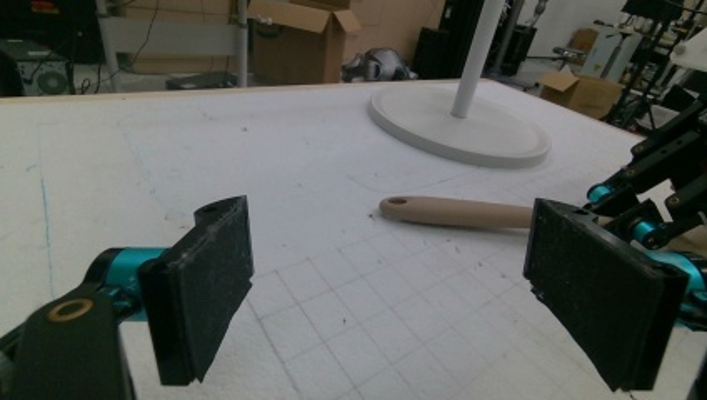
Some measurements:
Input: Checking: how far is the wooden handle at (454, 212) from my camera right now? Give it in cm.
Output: The depth is 24.1 cm.
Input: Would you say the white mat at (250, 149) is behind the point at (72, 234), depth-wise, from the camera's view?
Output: yes
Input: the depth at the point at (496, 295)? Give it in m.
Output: Maybe 0.201 m.
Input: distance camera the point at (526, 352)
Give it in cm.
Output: Approximately 17.2 cm.
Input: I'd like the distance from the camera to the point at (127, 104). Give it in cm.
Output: 33.2 cm, roughly.
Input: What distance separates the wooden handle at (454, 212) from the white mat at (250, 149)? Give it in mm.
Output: approx 170 mm
